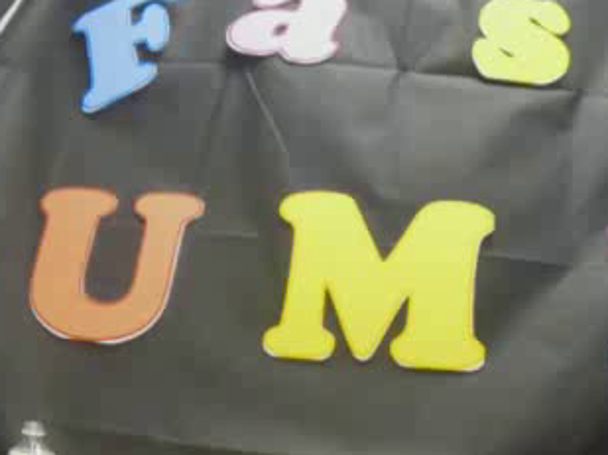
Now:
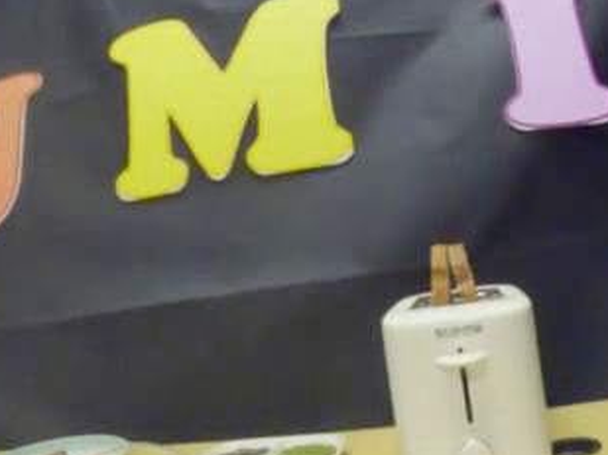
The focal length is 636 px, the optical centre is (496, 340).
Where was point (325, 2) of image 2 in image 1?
[483, 219]
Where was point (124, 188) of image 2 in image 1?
[271, 343]
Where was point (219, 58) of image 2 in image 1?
[381, 246]
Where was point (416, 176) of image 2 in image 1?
[532, 395]
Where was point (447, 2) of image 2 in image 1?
[581, 239]
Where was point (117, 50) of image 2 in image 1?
[286, 207]
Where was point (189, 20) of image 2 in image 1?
[359, 199]
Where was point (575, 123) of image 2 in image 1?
out of view
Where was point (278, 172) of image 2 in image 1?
[416, 366]
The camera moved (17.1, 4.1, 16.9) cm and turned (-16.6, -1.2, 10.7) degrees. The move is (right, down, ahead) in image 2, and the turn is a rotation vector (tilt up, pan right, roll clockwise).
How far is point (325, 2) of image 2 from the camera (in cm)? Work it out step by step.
Match in image 1: (483, 219)
Lens distortion: too large to triangulate
Depth by eye ≈ 75.4 cm
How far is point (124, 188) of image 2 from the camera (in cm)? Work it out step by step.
Match in image 1: (271, 343)
Lens distortion: too large to triangulate
Depth by eye ≈ 74.4 cm
